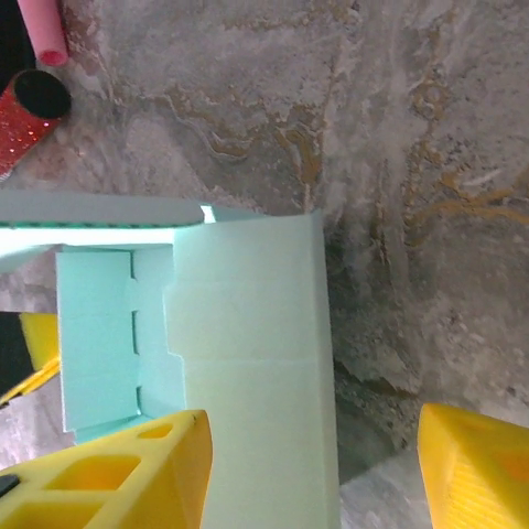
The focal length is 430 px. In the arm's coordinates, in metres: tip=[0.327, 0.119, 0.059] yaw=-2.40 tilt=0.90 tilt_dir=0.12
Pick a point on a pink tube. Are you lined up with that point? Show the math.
Pink tube: at (42, 24)
Going straight down, the gripper lands at: (424, 388)
Offset right in the picture ≈ -0.293 m
Offset up in the picture ≈ 0.226 m
Picture right, in the arm's axes = (cos(yaw), sin(yaw)) = (cos(-2.40), sin(-2.40)) = (-0.737, -0.675)
Picture up, in the arm's axes = (-sin(yaw), cos(yaw)) = (0.675, -0.737)
Move = offset right × picture right + offset up × picture up = -0.293 × (-0.737, -0.675) + 0.226 × (0.675, -0.737) = (0.368, 0.031) m
Goal = tip + move = (0.327, 0.119) + (0.368, 0.031) = (0.695, 0.150) m
Length of the move = √(0.368² + 0.031²) = 0.369 m
Lined up (within 0.02 m)? 0.369 ≥ 0.02, so no
